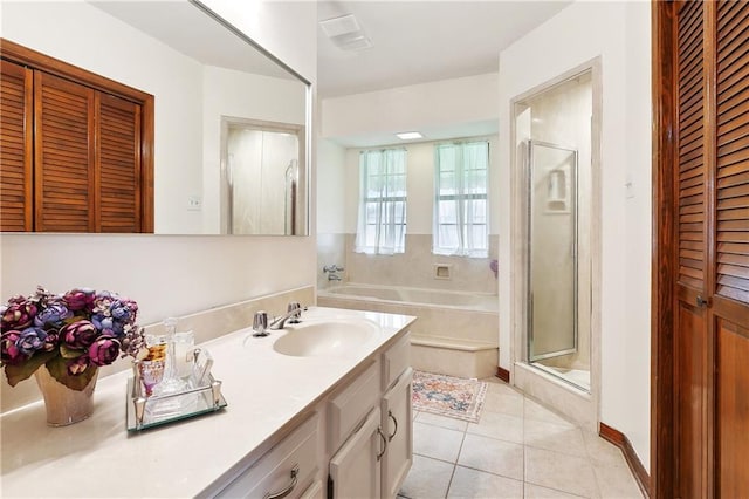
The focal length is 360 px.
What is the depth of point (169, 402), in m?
0.745
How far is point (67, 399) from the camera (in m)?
0.703
